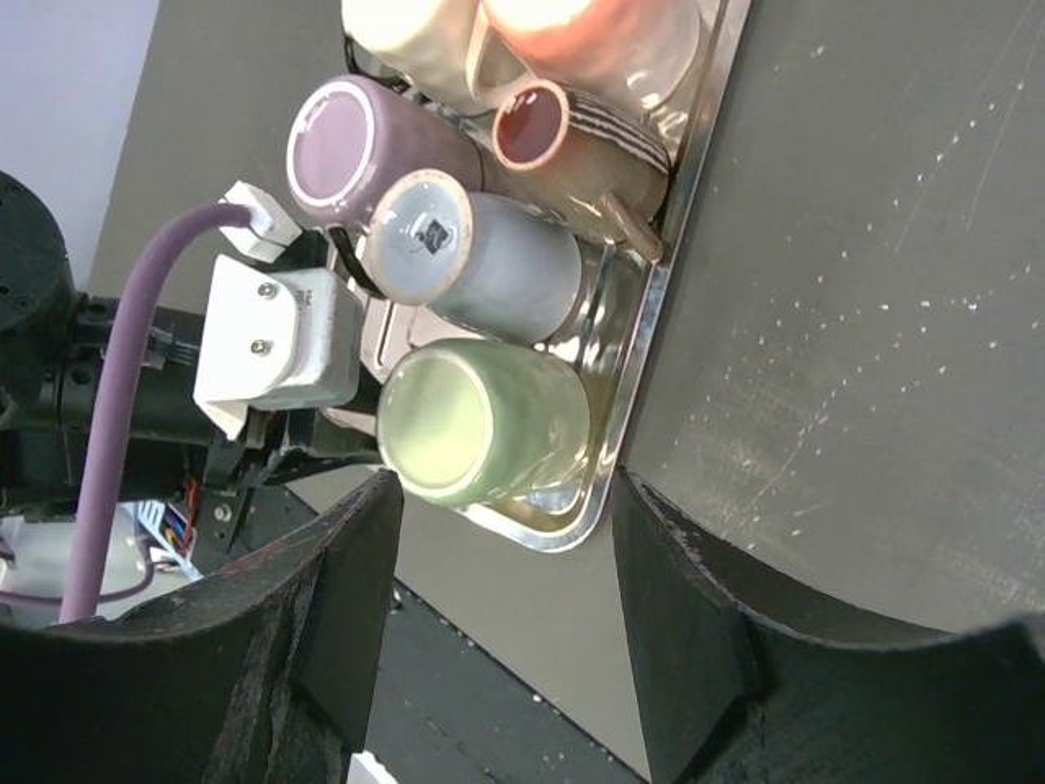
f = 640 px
Please tell me the depth of the green mug located at (484, 420) as seen from the camera. No need to be exact. Don't use digits. Answer: thirty centimetres
Any idea how wide the green mug located at (484, 420) is? No need to be exact. Don't use digits. Answer: eight centimetres
Give the true size of the green mug located at (484, 420) along its longest axis. No need to be exact. Don't use digits. Answer: eleven centimetres
